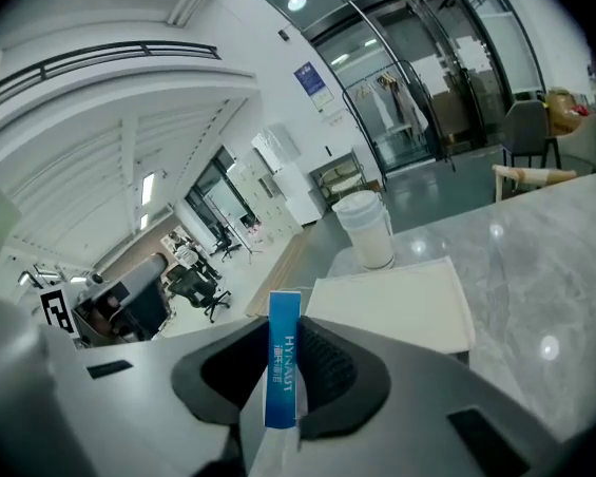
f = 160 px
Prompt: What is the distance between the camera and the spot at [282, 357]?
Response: 0.10 metres, roughly.

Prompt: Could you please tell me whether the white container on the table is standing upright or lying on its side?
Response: It is standing upright.

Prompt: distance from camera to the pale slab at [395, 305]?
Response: Roughly 0.21 metres from the viewpoint.

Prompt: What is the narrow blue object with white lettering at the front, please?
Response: It looks like a slim blue packet or strip with "HYNAUT" printed on it, held in the gripper.

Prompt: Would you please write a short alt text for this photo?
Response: A tilted wide-angle view from a gripper over a marble-patterned table in a bright, white-walled indoor space with glass doors.

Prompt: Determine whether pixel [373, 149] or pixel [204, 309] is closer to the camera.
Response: Should be pixel [373, 149].

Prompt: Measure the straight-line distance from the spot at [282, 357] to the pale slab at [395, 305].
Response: I'd say 0.19 metres.

